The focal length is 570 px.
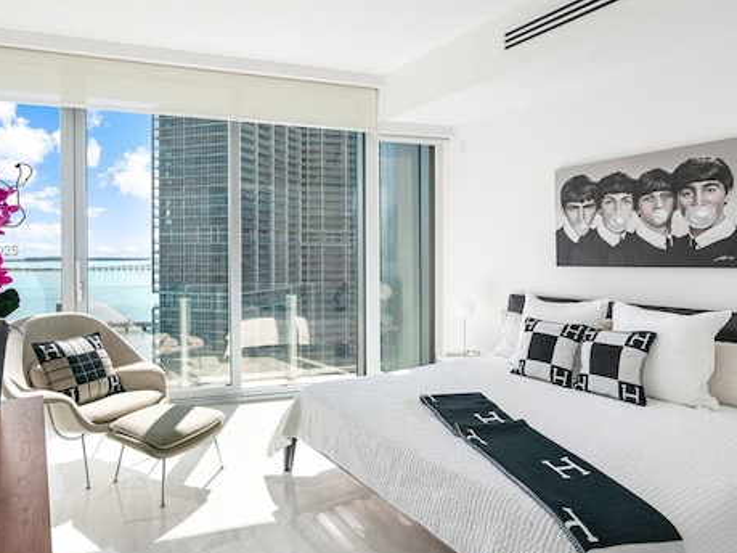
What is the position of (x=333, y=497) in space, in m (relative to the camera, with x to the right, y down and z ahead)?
(-0.19, 1.15, 3.03)

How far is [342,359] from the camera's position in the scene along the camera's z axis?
5157 mm

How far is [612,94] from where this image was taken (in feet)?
12.3

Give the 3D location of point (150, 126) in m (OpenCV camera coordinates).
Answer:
(-1.70, -1.17, 4.26)

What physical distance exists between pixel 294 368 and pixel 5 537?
3.86 m

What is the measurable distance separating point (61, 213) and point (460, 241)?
3.26 m

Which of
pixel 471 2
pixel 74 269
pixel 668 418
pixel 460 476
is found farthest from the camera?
pixel 74 269

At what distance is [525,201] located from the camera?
4453 mm

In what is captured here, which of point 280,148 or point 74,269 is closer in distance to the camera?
point 74,269

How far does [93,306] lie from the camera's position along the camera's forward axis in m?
4.12

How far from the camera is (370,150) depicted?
5020 mm

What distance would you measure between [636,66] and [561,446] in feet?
7.79

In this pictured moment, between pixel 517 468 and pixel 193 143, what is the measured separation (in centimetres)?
349

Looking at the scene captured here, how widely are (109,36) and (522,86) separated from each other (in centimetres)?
280

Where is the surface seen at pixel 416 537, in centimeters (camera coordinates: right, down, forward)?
(21, 118, 266)

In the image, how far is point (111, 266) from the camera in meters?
4.17

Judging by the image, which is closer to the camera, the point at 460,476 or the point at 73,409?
the point at 460,476

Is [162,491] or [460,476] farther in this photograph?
[162,491]

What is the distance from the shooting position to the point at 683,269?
11.2 feet

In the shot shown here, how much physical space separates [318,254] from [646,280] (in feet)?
8.30

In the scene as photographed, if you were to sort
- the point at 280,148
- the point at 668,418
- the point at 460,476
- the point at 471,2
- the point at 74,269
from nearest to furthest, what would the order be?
the point at 460,476 < the point at 668,418 < the point at 471,2 < the point at 74,269 < the point at 280,148

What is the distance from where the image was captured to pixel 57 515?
2714 millimetres

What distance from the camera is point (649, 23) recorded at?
9.34 ft
